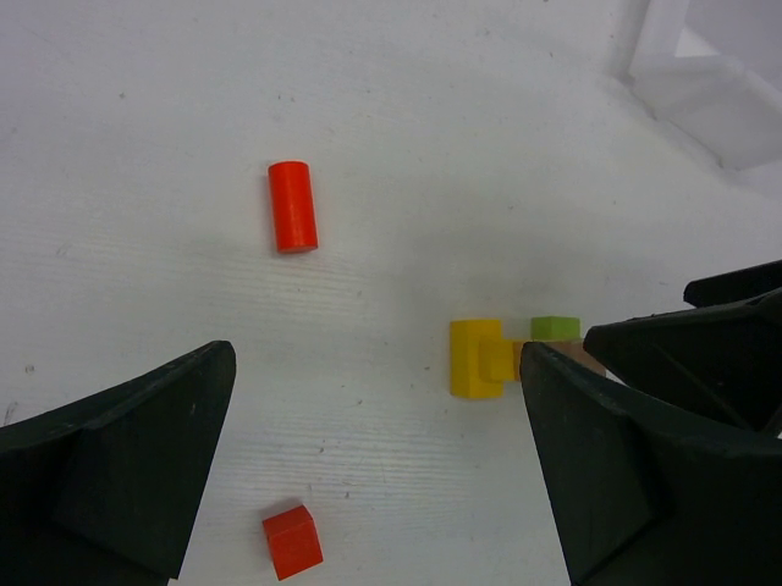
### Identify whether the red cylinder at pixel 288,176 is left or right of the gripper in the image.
Left

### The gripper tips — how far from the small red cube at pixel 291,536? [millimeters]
Roughly 154 mm

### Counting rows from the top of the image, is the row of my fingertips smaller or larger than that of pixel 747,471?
Smaller

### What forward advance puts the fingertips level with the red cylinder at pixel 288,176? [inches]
Roughly 6.0 in

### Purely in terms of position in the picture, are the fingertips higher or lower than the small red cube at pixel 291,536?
Higher

